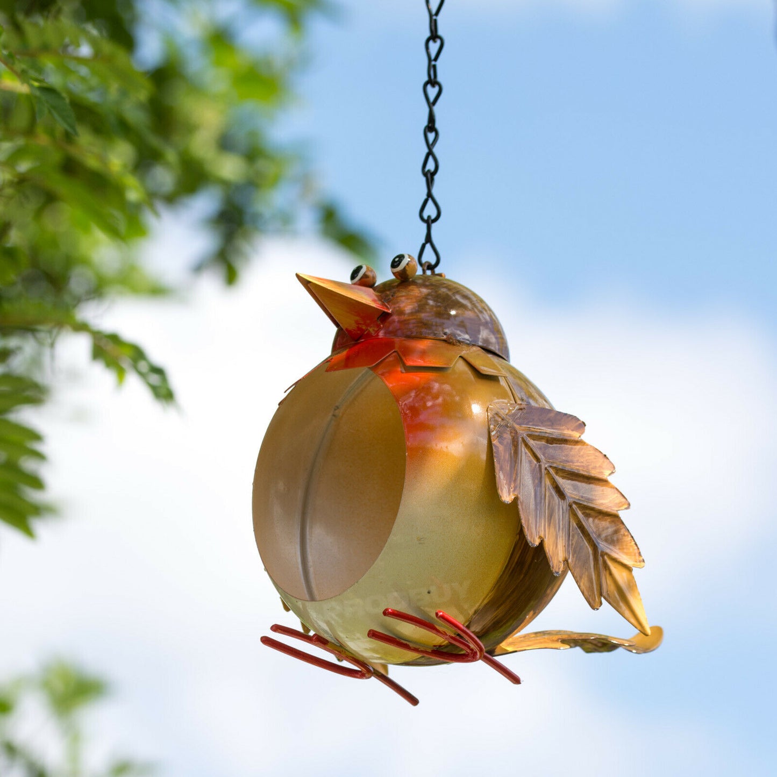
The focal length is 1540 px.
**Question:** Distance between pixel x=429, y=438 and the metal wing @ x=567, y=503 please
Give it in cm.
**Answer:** 7.1 centimeters

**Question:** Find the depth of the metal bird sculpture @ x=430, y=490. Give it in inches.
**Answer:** 27.3 inches

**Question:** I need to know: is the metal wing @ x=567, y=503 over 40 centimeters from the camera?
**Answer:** yes

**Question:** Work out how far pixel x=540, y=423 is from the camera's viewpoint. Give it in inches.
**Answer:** 28.3 inches

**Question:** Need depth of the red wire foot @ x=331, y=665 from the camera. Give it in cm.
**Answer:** 77.8 centimeters

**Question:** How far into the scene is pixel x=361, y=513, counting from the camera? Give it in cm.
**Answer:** 70.0 centimeters

